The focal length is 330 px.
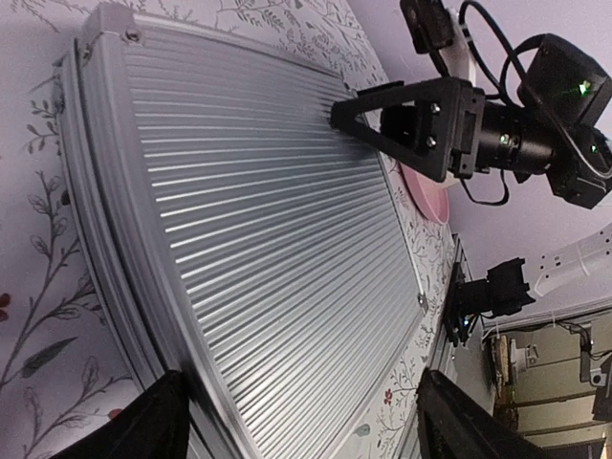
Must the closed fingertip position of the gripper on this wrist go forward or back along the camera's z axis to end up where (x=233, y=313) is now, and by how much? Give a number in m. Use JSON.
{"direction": "forward", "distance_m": 0.022}

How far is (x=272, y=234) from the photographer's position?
142 mm

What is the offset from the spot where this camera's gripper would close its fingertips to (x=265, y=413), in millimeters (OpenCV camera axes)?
(-15, 20, 16)

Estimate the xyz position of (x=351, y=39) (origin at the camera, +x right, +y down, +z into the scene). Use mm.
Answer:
(84, -323, 502)

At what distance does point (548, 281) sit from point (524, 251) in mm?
294

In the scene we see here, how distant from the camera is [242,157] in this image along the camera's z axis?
0.136 metres

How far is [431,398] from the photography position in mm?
81

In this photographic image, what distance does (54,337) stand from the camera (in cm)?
10.0

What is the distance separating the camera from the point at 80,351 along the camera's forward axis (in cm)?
10.8

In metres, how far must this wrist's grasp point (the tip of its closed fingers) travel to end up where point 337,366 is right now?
0.064

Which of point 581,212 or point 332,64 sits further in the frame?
point 581,212

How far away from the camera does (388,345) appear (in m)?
0.202

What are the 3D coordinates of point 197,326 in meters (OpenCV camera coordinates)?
(-0.032, 0.030, 0.091)

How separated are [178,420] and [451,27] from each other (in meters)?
0.274

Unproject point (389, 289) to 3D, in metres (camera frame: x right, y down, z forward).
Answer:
(0.061, 0.045, 0.223)

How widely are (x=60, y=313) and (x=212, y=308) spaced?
69 mm

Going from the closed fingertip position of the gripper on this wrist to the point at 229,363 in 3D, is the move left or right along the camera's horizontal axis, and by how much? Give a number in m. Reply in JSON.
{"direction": "left", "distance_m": 0.026}

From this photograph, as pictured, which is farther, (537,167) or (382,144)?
(537,167)

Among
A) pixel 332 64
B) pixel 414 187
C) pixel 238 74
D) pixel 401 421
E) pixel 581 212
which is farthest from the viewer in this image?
pixel 581 212

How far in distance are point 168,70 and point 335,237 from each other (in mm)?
122

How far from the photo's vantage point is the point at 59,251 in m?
0.112

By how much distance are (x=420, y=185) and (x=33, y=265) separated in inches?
18.49

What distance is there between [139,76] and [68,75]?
3.2 cm

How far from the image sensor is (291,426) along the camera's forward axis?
11.8cm

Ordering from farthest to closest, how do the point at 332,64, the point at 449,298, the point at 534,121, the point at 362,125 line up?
the point at 449,298 → the point at 332,64 → the point at 534,121 → the point at 362,125

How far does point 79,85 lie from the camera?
0.299 feet
